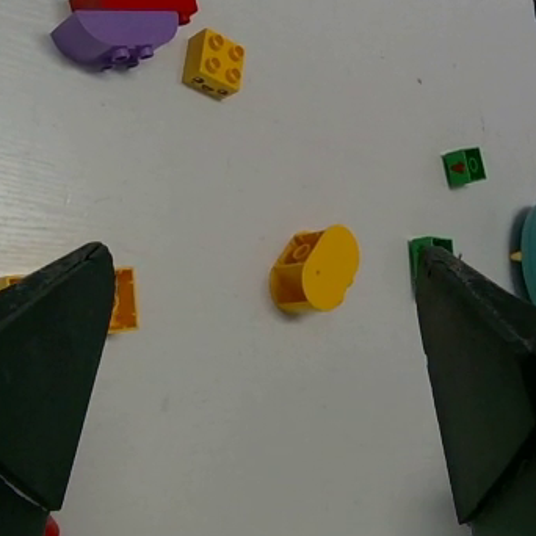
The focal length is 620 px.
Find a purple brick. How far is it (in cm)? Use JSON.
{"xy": [102, 41], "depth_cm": 31.6}
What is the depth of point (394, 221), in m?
0.508
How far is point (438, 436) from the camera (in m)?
0.493
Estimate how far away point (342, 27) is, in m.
0.509
